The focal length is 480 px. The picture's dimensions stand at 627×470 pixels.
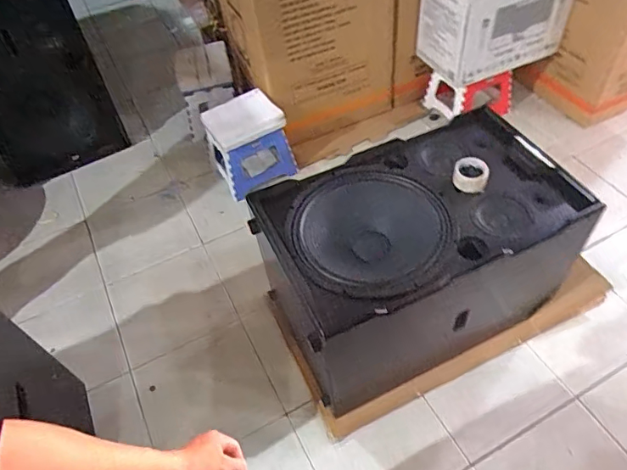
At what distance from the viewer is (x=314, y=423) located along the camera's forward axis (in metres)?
1.445

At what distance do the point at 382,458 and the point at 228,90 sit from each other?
1.650m

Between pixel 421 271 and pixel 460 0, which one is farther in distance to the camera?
pixel 460 0

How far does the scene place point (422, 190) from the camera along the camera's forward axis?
133.0 centimetres

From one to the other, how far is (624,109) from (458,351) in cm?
158.6

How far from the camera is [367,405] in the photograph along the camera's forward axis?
146.3cm

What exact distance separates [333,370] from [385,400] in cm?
18.5

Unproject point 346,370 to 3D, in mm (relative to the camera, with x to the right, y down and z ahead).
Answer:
(105, 425, 1495)

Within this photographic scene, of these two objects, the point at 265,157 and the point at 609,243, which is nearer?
the point at 609,243

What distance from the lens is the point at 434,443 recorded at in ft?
4.557

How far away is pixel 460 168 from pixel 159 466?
110.0 centimetres

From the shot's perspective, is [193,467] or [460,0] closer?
[193,467]

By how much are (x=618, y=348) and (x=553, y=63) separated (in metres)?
1.322

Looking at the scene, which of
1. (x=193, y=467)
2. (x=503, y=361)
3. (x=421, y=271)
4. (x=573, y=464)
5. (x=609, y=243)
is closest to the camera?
(x=193, y=467)

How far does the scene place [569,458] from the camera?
1.329m

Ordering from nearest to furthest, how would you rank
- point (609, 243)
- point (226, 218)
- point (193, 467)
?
point (193, 467), point (609, 243), point (226, 218)

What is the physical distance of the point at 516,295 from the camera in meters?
1.527

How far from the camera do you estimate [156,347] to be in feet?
5.501

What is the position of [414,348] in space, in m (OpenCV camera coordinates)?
(0.320, 0.358, 1.500)

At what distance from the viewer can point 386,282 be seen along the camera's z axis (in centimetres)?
119.1

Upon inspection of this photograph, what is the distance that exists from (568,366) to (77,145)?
2191mm

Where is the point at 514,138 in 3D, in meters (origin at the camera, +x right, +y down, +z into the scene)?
(0.594, -0.283, 1.412)

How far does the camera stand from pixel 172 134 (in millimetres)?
2359
